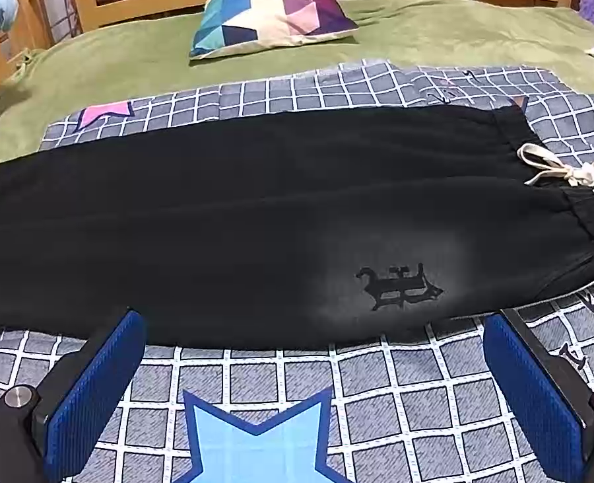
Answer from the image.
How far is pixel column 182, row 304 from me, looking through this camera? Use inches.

~13.6 inches.

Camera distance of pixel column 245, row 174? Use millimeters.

~470 millimeters.

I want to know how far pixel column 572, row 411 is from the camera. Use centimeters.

~6.3 centimeters.

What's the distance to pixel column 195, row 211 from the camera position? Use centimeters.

~42.2 centimeters.

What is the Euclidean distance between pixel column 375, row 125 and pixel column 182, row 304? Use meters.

~0.340 meters.

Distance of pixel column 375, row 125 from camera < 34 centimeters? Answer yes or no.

No.

